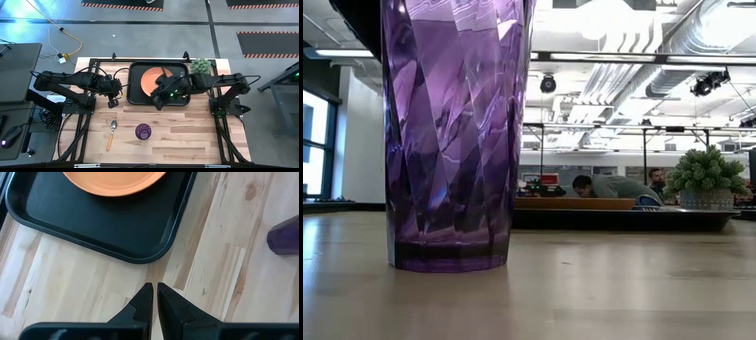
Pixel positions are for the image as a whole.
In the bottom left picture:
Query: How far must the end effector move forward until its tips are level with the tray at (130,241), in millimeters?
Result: About 218 mm, forward only.
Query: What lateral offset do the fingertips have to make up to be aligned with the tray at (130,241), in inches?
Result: 1.3 in left, roughly.
